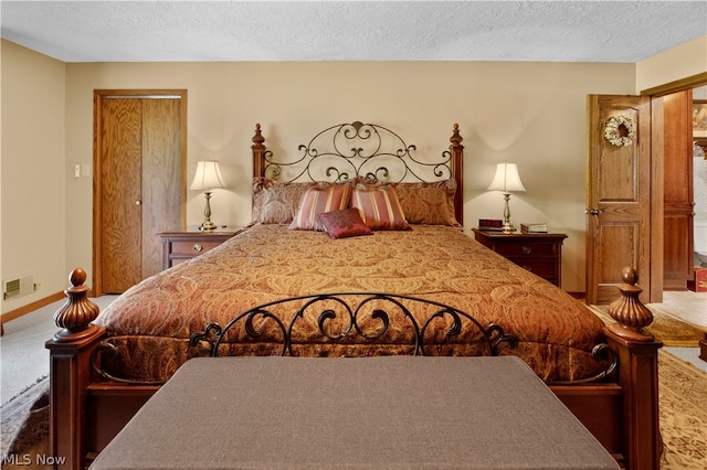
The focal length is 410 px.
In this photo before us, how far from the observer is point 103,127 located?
3.92 m

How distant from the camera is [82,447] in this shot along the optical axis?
3.63 ft

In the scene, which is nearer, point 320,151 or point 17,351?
point 17,351

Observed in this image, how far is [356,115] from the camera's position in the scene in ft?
12.5

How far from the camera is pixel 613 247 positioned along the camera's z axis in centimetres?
375

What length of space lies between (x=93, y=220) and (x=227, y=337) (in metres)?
3.47

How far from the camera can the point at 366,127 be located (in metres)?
3.83

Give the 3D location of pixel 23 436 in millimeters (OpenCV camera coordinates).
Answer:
(-998, 610, 1232)

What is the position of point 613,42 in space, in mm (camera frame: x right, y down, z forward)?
(2127, -1576, 3330)

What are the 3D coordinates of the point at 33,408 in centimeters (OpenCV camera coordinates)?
(-99, 54, 126)

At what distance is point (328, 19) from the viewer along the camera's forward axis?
2941 millimetres

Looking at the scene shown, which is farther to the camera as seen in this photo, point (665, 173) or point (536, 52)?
point (665, 173)

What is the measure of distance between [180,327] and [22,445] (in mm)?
593

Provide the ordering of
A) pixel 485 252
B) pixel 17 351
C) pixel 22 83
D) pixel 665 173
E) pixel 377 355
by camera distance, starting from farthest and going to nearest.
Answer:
pixel 665 173, pixel 22 83, pixel 17 351, pixel 485 252, pixel 377 355

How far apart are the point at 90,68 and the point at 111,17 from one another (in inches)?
48.6

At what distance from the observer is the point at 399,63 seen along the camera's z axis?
378cm

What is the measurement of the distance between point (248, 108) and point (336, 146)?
90 cm

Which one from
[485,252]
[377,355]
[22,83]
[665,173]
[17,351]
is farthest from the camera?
[665,173]

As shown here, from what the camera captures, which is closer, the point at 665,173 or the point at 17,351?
the point at 17,351

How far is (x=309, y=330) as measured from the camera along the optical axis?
121 centimetres

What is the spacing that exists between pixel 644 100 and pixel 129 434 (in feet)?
14.8

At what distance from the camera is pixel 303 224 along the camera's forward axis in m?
2.85

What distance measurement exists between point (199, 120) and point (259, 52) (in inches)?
34.0
